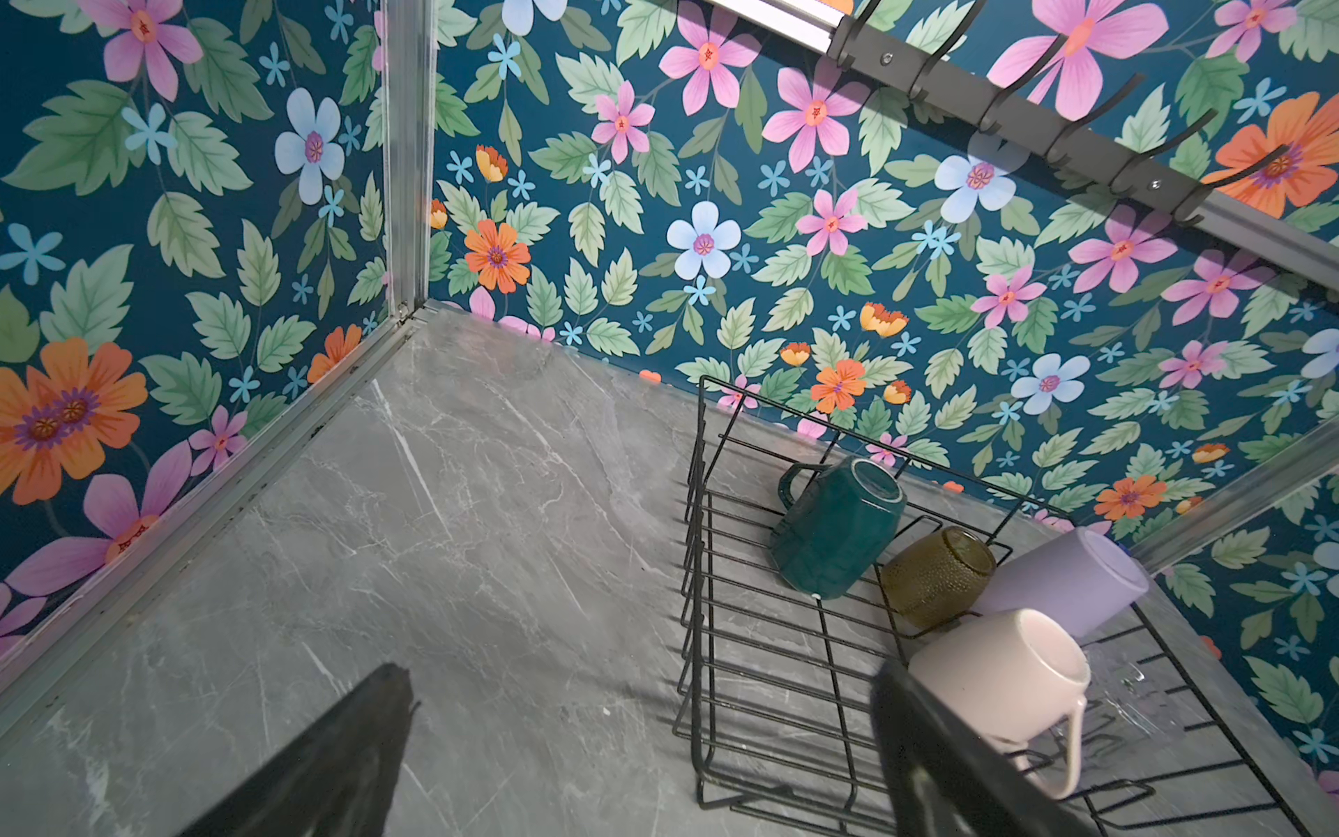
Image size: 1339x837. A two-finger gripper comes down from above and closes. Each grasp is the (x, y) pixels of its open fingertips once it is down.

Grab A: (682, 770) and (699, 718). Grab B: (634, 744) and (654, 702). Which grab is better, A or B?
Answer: A

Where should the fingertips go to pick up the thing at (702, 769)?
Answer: [[670, 695], [716, 820]]

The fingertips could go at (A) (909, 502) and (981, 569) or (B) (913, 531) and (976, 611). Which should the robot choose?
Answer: B

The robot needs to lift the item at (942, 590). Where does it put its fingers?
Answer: [[907, 534], [983, 613]]

